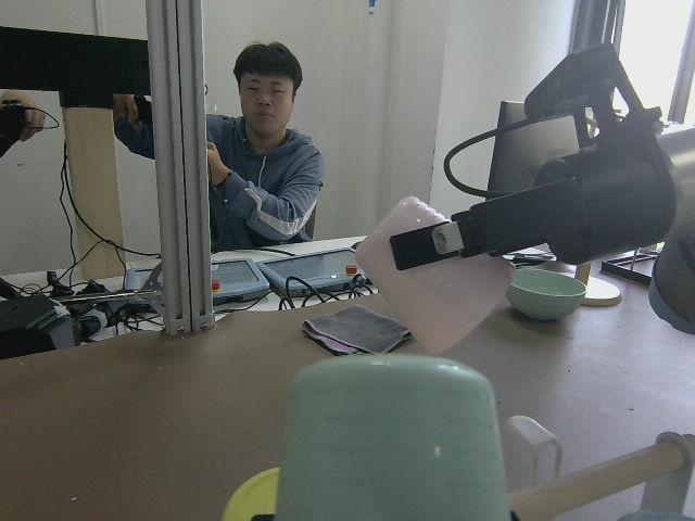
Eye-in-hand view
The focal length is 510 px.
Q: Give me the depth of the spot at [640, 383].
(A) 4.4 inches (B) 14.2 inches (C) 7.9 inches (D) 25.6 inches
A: D
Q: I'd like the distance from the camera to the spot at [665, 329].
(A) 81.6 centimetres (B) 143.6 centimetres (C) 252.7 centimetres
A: A
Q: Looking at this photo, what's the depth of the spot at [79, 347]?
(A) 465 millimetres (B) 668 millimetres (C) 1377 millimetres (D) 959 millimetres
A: B
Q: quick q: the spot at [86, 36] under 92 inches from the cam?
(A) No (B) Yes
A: B
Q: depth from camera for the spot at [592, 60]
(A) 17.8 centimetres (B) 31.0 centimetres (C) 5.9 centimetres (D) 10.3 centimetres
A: B
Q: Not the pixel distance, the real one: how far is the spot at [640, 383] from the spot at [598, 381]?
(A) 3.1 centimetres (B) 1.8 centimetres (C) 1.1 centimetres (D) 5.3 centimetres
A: D
